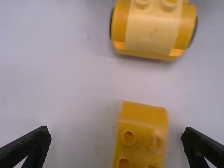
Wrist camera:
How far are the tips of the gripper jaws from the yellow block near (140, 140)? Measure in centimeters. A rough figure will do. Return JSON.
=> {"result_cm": 2}
